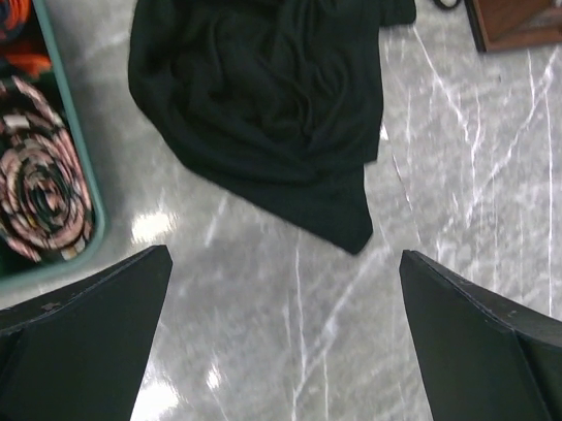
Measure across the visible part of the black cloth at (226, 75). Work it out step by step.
Actual size: about 20.9 cm
Edges: (129, 56), (382, 107)
Apparent size = sqrt((382 - 129)^2 + (107 - 56)^2) = 258 px
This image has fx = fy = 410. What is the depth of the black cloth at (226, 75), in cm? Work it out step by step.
Distance from the camera = focal length * actual size / apparent size = 410 * 20.9 / 258 = 33.2 cm
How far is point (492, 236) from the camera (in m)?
0.419
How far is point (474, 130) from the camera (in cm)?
42.4
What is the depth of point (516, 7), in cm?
37.9
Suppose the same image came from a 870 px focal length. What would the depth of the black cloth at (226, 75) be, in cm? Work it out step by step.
Distance from the camera = focal length * actual size / apparent size = 870 * 20.9 / 258 = 70.5 cm
